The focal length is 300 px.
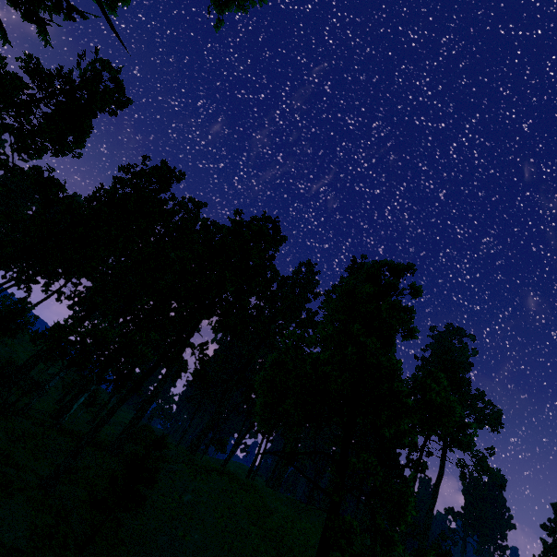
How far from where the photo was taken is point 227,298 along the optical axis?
20937 millimetres

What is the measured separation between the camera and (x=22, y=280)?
183 feet

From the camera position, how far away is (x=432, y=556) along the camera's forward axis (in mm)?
8128

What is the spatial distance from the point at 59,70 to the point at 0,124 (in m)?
8.19

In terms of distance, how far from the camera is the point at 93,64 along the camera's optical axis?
36.1m

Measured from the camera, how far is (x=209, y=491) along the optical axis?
25496mm

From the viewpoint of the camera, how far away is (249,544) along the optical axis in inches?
918

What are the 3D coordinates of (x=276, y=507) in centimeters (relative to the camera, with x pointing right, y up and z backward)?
(-21, -2426, -3065)

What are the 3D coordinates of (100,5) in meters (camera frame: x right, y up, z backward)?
(-9.99, 15.22, -16.82)

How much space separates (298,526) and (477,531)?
83.0 metres

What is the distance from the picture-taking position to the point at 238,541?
2288cm

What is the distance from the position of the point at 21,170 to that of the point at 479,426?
3689 inches

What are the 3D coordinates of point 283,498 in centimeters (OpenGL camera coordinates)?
(61, -2498, -3291)

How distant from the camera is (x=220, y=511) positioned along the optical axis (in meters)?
24.2

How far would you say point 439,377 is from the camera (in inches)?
450

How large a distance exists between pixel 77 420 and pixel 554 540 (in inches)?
3709
